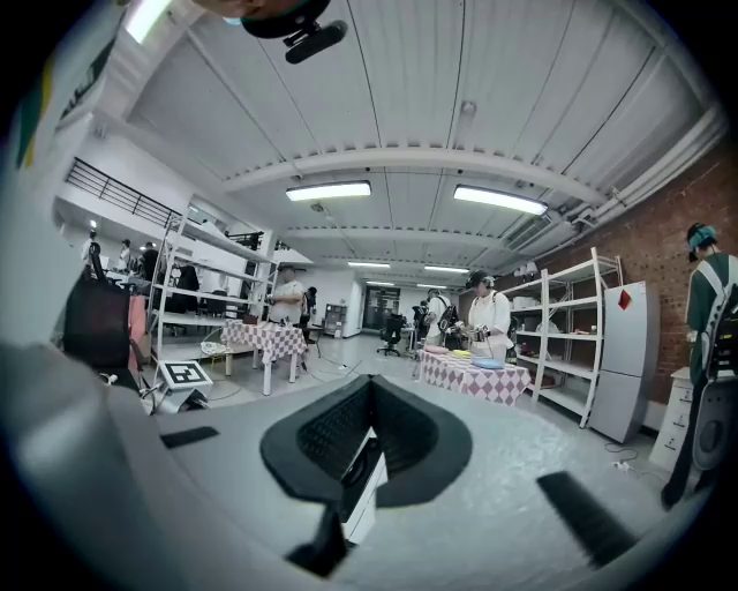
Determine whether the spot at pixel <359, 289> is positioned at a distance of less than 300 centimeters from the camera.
No

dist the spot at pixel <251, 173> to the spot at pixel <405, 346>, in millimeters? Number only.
5641

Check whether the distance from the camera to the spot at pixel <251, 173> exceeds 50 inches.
Yes

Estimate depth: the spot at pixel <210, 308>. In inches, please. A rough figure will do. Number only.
97

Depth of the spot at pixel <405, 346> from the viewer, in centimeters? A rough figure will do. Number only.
534

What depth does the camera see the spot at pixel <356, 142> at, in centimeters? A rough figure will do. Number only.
160

